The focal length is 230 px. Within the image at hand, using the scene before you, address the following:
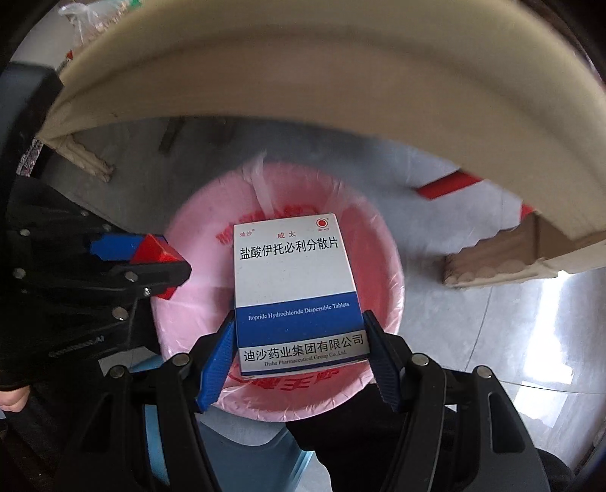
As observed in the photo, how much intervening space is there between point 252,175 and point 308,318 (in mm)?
173

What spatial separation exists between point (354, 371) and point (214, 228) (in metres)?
0.229

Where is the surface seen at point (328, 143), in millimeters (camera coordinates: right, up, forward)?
(70, 276, 525)

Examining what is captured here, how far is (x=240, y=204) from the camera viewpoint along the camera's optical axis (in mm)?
272

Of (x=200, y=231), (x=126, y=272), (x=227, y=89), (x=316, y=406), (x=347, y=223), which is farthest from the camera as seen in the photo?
(x=200, y=231)

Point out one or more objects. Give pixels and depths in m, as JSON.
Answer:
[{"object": "bench leg", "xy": [492, 265], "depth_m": 0.250}]

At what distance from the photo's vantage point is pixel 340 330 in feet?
0.331

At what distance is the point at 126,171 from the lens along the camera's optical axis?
0.629 m

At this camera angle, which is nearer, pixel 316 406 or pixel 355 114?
pixel 355 114

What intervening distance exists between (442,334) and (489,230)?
28.2 centimetres

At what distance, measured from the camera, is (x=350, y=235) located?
0.246 m

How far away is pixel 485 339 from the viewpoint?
1.267 ft

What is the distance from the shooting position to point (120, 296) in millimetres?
77

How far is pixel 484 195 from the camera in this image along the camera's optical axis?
17.53 inches

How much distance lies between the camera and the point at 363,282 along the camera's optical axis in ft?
0.848

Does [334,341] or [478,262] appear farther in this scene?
[478,262]

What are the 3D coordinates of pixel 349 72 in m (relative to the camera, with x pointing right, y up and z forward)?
(0.021, 0.080, 0.076)

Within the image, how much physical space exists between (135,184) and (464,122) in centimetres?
83.7
